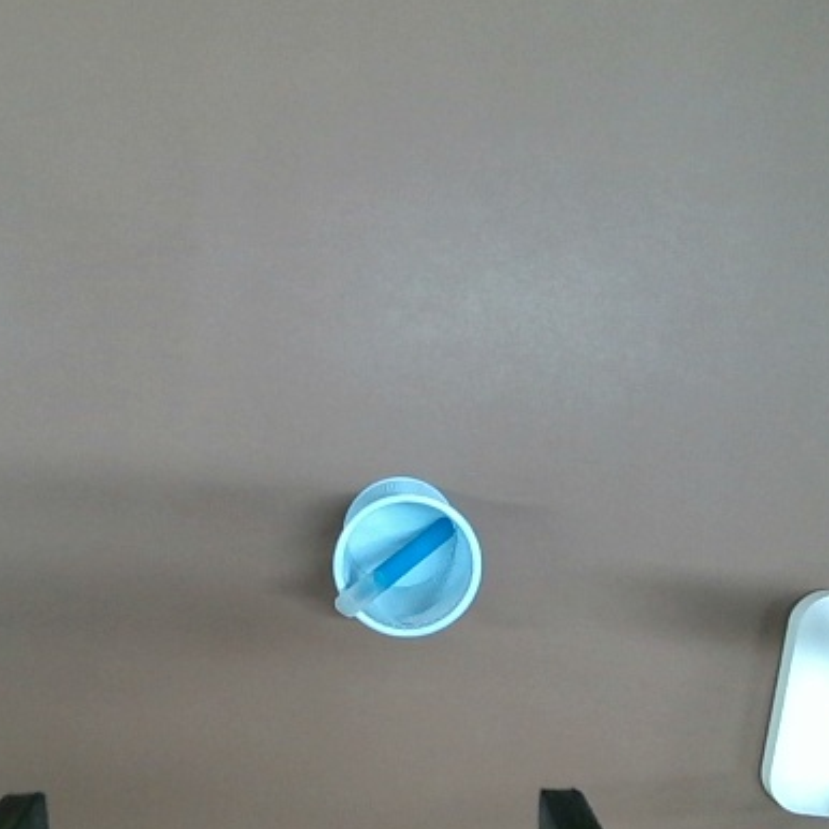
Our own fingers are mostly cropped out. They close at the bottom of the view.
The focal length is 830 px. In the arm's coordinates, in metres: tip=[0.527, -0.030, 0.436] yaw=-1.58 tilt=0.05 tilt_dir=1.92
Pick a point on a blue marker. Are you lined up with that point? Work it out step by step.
Blue marker: at (422, 546)
Spot straight below the gripper: (351, 524)
Gap right in the picture ≈ 0.046 m
Gap up in the picture ≈ -0.027 m
Picture right, in the arm's axes = (cos(yaw), sin(yaw)) = (cos(-1.58), sin(-1.58)) = (-0.009, -1.000)
Picture up, in the arm's axes = (-sin(yaw), cos(yaw)) = (1.000, -0.009)
Move = gap right × picture right + gap up × picture up = 0.046 × (-0.009, -1.000) + (-0.027) × (1.000, -0.009) = (-0.027, -0.046) m
New position = tip + move = (0.527, -0.030) + (-0.027, -0.046) = (0.500, -0.076) m
Length of the move = √((-0.027)² + (-0.046)²) = 0.053 m
Lined up (within 0.02 m)? 0.053 ≥ 0.02, so no
